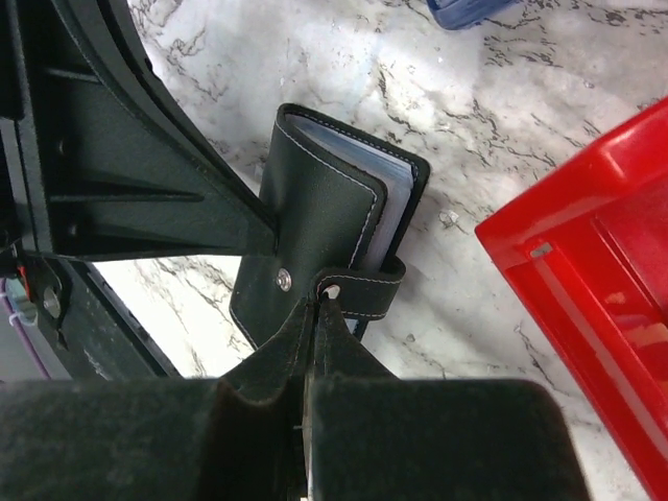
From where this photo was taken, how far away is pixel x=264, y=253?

The range from the camera to pixel x=264, y=253 is 0.169 m.

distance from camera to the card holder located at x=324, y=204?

The z-distance from the camera to the card holder located at x=324, y=204 is 0.151 m.

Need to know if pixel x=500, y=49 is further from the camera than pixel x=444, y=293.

No

